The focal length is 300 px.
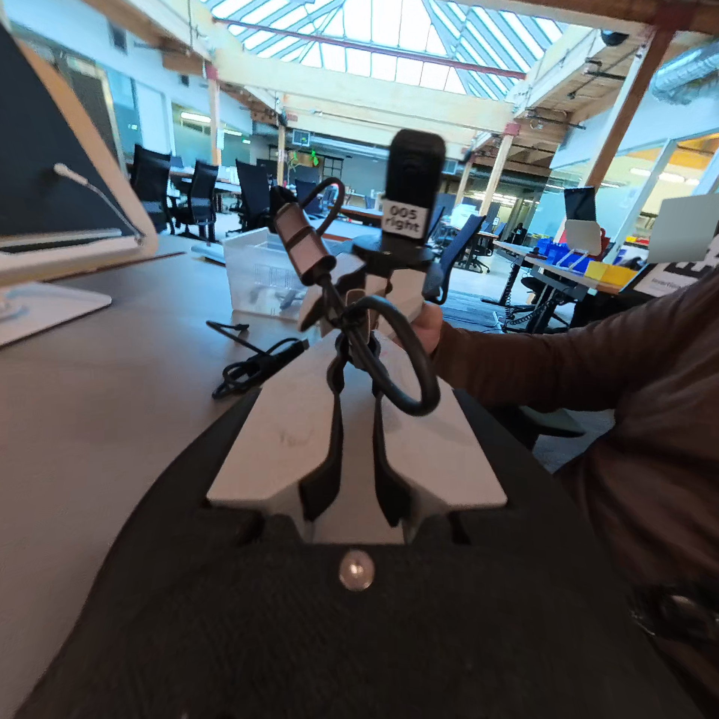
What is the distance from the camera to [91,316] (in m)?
0.378

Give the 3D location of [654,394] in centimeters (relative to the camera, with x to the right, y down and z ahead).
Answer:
(31.7, 3.8, 32.5)

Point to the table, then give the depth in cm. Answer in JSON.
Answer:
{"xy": [97, 389], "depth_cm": 26.6}

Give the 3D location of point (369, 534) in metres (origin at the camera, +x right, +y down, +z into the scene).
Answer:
(0.007, 0.112, 0.192)

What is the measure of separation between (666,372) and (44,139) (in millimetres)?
721

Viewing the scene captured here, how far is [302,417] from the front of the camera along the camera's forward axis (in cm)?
8.4

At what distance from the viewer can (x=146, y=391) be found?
0.904 ft

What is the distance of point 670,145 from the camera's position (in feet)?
13.061

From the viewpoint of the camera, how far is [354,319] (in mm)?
110

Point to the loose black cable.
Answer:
(257, 361)

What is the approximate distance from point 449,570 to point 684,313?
458mm

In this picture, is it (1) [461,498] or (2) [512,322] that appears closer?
(1) [461,498]

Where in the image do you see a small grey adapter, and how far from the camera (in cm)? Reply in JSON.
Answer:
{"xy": [301, 245], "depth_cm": 12.3}

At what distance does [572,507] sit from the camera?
6.3cm

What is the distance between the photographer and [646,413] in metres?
0.321

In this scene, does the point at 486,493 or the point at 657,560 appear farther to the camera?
the point at 657,560

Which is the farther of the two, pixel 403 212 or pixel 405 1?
pixel 405 1

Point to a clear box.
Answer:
(252, 268)

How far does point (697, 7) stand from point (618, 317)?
4.969m

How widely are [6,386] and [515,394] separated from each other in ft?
1.786

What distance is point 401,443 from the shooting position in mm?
77

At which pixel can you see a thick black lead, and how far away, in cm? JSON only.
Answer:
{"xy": [428, 375], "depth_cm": 8.1}
